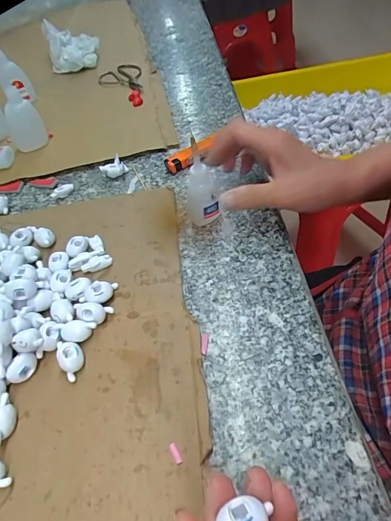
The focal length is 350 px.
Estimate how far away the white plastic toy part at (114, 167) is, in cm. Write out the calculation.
Endpoints: (105, 175), (123, 162)
True span ≈ 2.7 cm
Span in pixels = √((123 − 105)² + (175 − 162)²) = 22 px
Distance from the camera = focal length × true span ÷ span in pixels = 350 × 2.7 ÷ 22 = 43.0 cm
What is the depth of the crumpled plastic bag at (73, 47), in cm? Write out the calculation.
Endpoints: (46, 41), (99, 41)
True span ≈ 9.5 cm
Span in pixels = 99 − 46 = 53 px
Distance from the camera = focal length × true span ÷ span in pixels = 350 × 9.5 ÷ 53 = 62.7 cm
